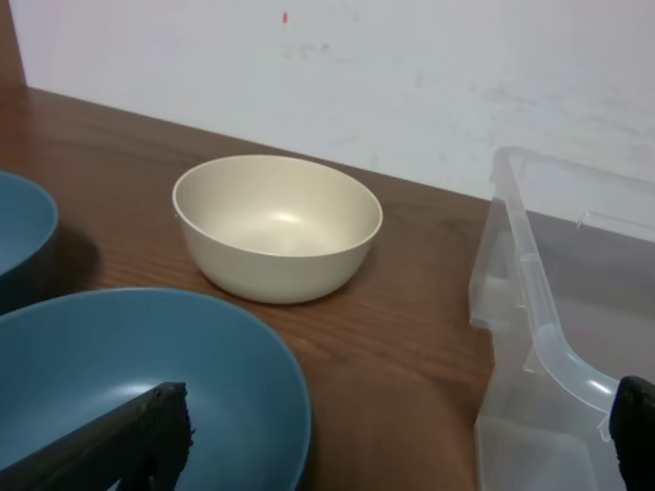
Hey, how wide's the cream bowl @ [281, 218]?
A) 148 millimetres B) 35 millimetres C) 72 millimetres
A

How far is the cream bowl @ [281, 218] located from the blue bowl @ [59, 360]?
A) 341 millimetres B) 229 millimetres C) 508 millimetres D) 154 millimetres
B

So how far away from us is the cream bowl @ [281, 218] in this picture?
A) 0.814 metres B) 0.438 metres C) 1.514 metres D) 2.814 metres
B

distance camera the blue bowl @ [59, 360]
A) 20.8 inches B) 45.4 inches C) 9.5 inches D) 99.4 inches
C

